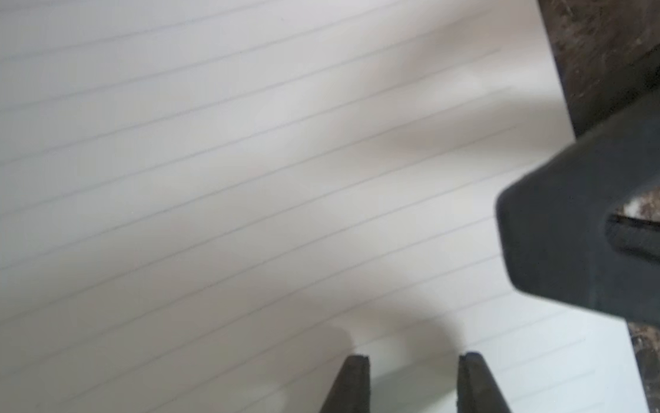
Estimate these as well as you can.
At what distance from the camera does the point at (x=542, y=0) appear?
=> About 0.114 metres
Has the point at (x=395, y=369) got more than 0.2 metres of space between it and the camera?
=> No
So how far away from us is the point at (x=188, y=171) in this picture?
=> About 0.098 metres
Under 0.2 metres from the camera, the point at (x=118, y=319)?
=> Yes
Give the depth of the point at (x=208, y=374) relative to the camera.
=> About 0.103 metres
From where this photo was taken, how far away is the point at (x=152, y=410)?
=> About 0.102 metres
